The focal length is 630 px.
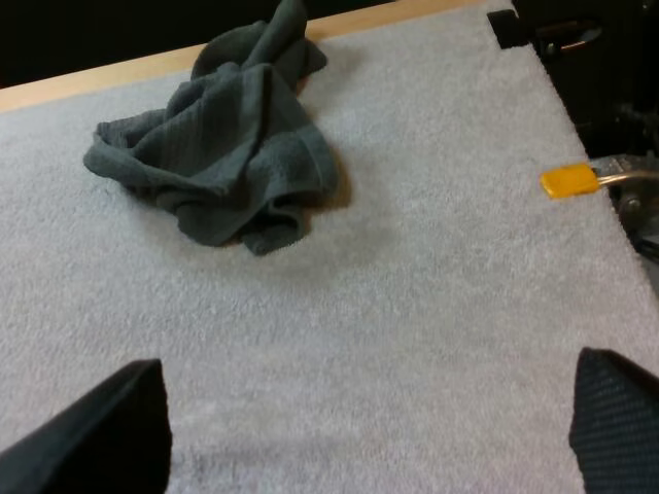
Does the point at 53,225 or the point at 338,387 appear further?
the point at 53,225

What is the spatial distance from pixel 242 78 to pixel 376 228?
174 mm

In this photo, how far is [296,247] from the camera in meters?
0.463

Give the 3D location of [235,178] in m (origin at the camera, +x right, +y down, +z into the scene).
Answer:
(-0.079, -0.061, 0.485)

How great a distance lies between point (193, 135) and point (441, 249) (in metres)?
0.224

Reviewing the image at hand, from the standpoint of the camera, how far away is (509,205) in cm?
45.0

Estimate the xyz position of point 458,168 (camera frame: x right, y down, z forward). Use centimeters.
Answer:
(9.4, -6.9, 48.7)

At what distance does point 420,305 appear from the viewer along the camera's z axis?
0.405 m

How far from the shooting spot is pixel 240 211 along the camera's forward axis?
0.480 m

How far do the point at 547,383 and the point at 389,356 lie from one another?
9.1cm

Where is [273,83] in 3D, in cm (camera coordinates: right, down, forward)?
(-5.3, -14.4, 52.3)

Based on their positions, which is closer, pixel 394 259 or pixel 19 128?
pixel 394 259

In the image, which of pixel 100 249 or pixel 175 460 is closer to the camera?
pixel 175 460

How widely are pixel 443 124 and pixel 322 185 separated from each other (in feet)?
0.408

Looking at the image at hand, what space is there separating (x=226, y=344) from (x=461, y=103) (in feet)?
0.952

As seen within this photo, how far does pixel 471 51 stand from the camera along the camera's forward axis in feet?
1.927

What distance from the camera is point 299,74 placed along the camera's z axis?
1.971 ft

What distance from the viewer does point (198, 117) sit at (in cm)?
50.7

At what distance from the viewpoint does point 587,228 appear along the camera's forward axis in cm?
42.2

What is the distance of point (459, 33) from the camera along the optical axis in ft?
2.000

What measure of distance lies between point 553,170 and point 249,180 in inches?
8.97
